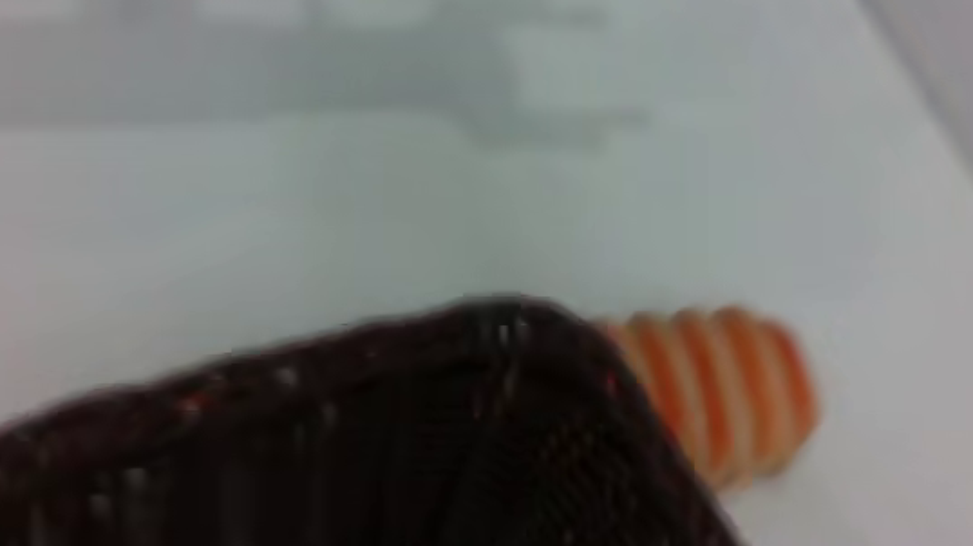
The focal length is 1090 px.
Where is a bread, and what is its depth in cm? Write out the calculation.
Location: (724, 376)
Edge pixels: (684, 311), (784, 465)
Apparent size = √((784 - 684)² + (465 - 311)²) = 184 px
Physical size ≈ 6.2 cm
Depth = focal length × physical size / apparent size = 1090 × 6.2 / 184 = 36.7 cm
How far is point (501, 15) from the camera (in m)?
0.522
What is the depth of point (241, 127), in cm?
43.7
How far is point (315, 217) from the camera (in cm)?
41.9
